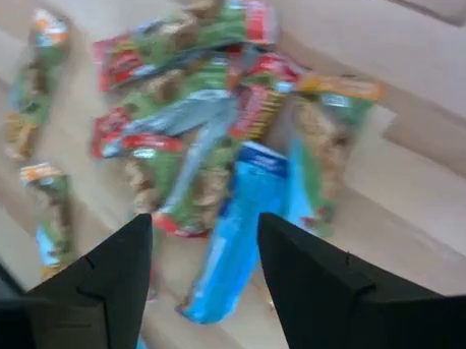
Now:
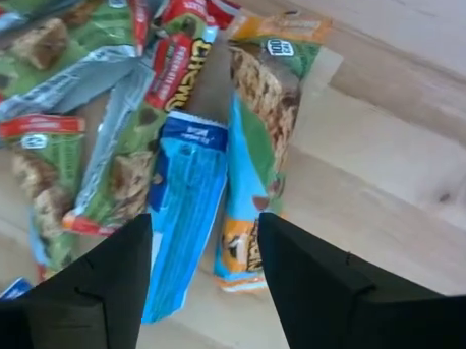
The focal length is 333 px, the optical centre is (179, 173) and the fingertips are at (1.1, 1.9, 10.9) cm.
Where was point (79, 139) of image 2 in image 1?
[178, 157]
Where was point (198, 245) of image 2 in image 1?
[253, 255]
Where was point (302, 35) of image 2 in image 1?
[358, 93]
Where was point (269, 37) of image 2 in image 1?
[328, 91]
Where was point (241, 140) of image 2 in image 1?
[297, 169]
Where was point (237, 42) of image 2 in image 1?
[301, 93]
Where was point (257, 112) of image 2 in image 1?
[311, 147]
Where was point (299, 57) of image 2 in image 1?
[353, 109]
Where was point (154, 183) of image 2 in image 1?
[226, 197]
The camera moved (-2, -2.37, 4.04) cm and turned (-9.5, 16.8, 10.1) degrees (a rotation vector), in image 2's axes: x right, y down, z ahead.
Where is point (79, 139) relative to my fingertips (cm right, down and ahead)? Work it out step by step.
In image 1: (178, 157)
Lens distortion: small
Without the rotation = (178, 157) rotated by (9.5, -16.8, -10.1) degrees = (68, 108)
Shift in y = 108 - 139 = -31 px
Pixels from centre = 108 - 173 = -65 px
Depth = (focal length × move down - pixels from centre × move ahead) / shift = (333 × (-2.37) - (-65) × 4.04) / (-31) = (-789.21 - (-262.6)) / (-31) = -526.61 / (-31) = 17.0 cm
Right of the camera = (x - centre x) × depth / focal length = (79 - 179) × 17.0 / 333 = -5.1 cm
Down from the camera = (y - centre y) × depth / focal length = (139 - 173) × 17.0 / 333 = -1.7 cm
Offset = (right, down, depth) - fingertips = (-5.1, -1.7, 17.0) - (1.1, 1.9, 10.9) = (-6.2, -3.6, 6.1) cm
Between the fingers? no
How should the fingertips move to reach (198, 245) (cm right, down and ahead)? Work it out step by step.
In image 1: (253, 255)
Lens distortion: small
Without the rotation = (253, 255) rotated by (9.5, -16.8, -10.1) degrees = (162, 192)
Shift in y = 192 - 245 = -53 px
Pixels from centre = 192 - 173 = 19 px
Depth = (focal length × move down - pixels from centre × move ahead) / shift = (333 × (-2.37) - 19 × 4.04) / (-53) = (-789.21 - 76.76) / (-53) = -865.97 / (-53) = 16.3 cm
Right of the camera = (x - centre x) × depth / focal length = (198 - 179) × 16.3 / 333 = 0.9 cm
Down from the camera = (y - centre y) × depth / focal length = (245 - 173) × 16.3 / 333 = 3.5 cm
Offset = (right, down, depth) - fingertips = (0.9, 3.5, 16.3) - (1.1, 1.9, 10.9) = (-0.2, 1.6, 5.4) cm
Between the fingers? no
